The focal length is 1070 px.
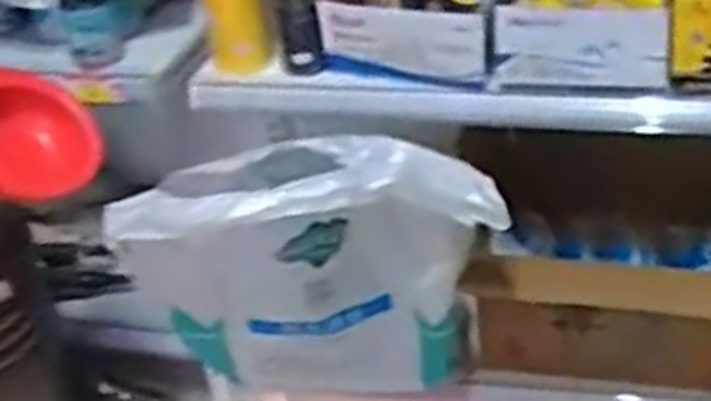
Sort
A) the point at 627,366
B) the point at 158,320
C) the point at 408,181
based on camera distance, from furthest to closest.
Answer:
the point at 158,320 → the point at 627,366 → the point at 408,181

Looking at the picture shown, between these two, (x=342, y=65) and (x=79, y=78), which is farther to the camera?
(x=79, y=78)

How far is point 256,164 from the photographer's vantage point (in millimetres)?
1153

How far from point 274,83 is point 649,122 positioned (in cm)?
45.5

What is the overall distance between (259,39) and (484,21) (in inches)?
11.76

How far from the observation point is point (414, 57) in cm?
125.4

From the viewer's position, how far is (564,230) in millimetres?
1735

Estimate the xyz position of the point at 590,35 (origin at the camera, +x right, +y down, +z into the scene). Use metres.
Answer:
(0.259, -0.182, 1.157)

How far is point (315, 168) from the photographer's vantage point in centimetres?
112.5

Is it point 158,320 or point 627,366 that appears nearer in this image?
point 627,366

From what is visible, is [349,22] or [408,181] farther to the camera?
[349,22]

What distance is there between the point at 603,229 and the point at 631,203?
9.2 cm

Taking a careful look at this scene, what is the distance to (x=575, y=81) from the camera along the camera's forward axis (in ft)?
3.908

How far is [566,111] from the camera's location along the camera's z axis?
1216 millimetres

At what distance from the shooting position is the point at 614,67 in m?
1.166

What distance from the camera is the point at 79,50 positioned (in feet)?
5.019

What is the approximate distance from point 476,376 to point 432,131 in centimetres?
35.6

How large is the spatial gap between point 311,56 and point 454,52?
0.649ft

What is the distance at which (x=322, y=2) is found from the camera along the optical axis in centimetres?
125.0

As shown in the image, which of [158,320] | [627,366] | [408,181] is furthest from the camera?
[158,320]

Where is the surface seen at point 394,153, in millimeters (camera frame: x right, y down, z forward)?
(41, -50, 1132)

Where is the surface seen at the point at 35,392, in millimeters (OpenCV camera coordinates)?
(-465, 281, 1649)

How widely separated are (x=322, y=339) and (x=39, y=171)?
0.370m
